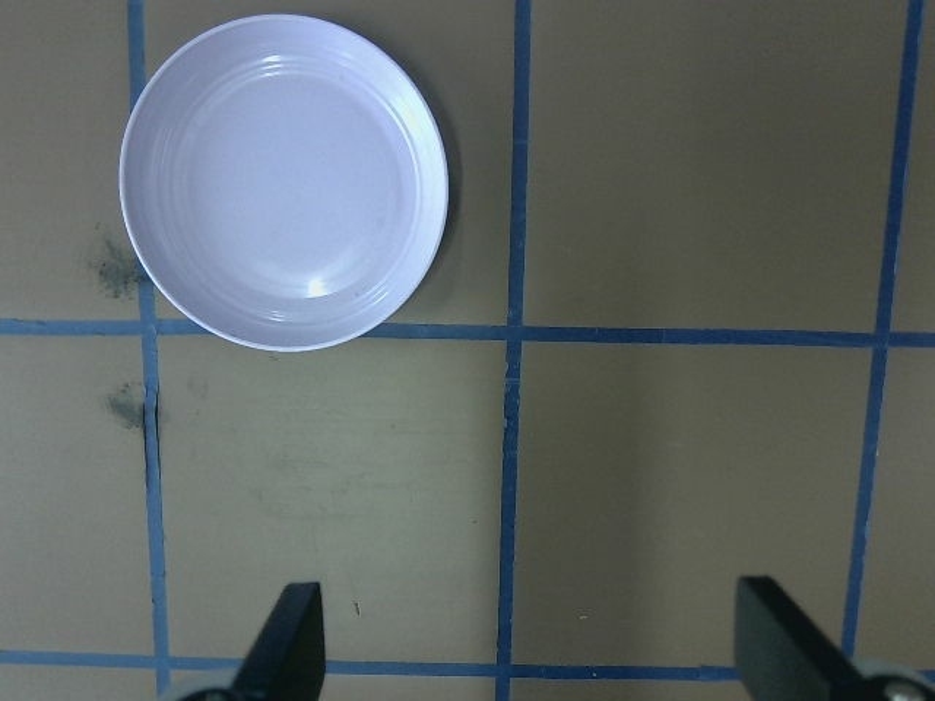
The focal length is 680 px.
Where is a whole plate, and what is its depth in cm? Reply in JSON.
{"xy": [284, 174], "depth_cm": 42.6}
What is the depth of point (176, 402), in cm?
44.8
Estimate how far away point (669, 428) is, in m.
0.448
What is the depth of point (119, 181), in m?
0.406
